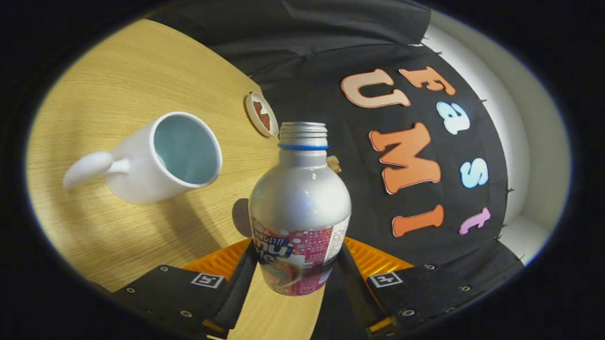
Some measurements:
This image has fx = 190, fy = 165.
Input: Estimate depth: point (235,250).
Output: About 117 mm
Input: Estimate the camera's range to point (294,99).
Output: About 874 mm
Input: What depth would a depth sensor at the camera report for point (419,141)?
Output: About 732 mm
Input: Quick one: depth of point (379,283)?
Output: About 67 mm
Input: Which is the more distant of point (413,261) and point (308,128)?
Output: Point (413,261)
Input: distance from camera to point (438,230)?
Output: About 662 mm
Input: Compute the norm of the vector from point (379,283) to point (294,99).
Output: About 938 mm
